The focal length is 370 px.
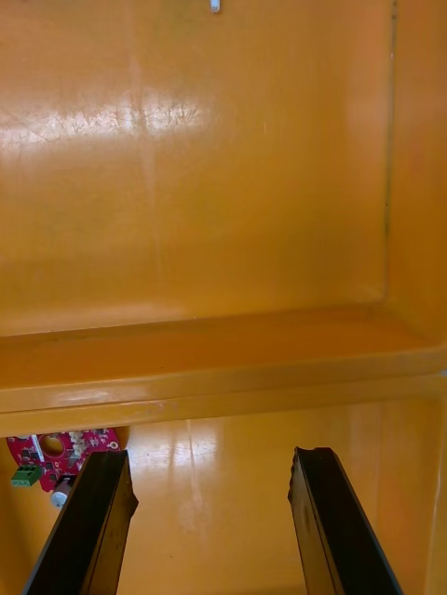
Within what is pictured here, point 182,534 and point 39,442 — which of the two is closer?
point 39,442

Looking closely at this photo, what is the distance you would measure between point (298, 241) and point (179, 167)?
0.090 m

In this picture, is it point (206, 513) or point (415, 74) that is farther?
point (206, 513)

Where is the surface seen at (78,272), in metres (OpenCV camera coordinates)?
(-0.090, -0.010, 0.243)

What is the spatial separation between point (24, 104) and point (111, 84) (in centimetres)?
5.3

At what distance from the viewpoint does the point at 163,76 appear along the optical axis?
213 mm

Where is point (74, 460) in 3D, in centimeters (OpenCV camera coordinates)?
(-10.4, 12.8, 27.0)

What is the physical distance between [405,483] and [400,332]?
0.400 ft

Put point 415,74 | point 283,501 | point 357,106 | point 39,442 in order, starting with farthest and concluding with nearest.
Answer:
point 283,501 → point 39,442 → point 357,106 → point 415,74

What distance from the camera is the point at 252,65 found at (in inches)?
8.35

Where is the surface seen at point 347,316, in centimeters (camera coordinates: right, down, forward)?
(8.7, 1.8, 23.8)

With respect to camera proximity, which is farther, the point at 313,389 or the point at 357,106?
the point at 357,106

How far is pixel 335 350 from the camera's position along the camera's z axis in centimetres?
20.1

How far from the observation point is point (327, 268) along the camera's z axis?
247mm

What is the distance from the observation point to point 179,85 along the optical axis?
21.4 centimetres

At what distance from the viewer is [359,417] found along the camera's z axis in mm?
279

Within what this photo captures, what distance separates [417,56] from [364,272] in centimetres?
12.7

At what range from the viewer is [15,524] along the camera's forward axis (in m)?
0.299

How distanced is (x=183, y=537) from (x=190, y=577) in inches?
1.85

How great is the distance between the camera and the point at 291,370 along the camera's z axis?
195 millimetres

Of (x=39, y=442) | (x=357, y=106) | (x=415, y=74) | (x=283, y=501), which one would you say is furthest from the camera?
(x=283, y=501)

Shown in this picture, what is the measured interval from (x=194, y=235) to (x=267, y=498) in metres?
0.224

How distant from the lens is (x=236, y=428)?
27.9cm
